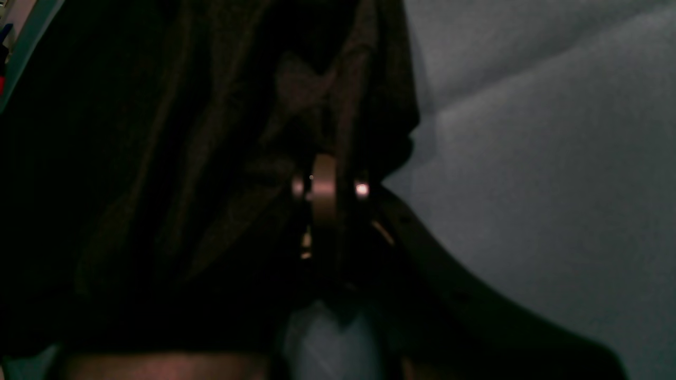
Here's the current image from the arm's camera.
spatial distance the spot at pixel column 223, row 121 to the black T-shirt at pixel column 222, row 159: 1.7 cm
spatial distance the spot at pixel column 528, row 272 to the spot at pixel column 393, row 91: 7.6 cm
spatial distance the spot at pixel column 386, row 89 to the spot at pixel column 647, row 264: 9.4 cm
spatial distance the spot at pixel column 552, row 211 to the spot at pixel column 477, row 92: 4.9 cm
